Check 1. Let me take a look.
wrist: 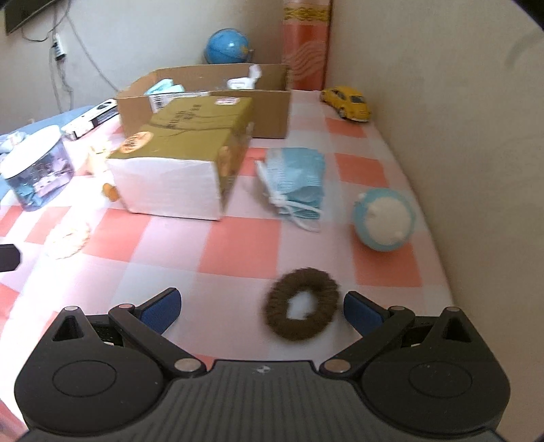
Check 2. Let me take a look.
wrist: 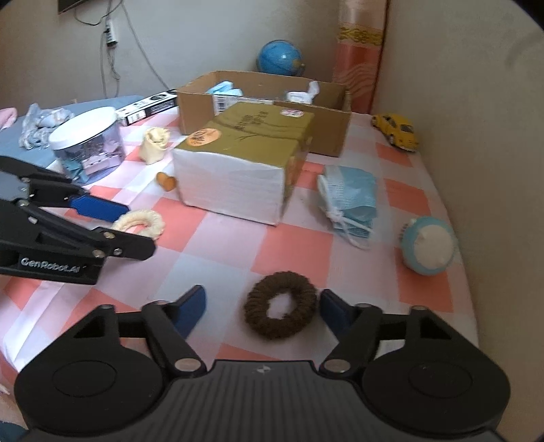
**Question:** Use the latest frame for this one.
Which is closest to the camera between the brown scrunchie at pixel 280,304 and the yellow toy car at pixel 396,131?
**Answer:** the brown scrunchie

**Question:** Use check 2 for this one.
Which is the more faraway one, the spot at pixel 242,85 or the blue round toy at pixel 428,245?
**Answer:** the spot at pixel 242,85

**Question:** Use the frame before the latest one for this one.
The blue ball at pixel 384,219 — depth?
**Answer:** 155 mm

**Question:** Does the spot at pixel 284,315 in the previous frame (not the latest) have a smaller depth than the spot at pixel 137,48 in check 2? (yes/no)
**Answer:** yes

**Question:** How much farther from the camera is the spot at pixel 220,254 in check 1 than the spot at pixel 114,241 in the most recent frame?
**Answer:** 37 mm

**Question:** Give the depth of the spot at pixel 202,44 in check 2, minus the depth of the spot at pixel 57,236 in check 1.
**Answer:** 870 mm

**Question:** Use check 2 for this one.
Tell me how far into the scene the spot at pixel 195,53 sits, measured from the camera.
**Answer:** 1091 mm

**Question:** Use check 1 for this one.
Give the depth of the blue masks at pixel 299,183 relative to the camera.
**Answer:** 187 mm

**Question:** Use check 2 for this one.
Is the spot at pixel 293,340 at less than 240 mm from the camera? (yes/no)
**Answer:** yes

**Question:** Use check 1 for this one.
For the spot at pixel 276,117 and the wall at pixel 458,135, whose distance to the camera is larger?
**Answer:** the spot at pixel 276,117

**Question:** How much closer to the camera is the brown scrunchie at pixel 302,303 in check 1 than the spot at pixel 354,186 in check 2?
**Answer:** 49 mm

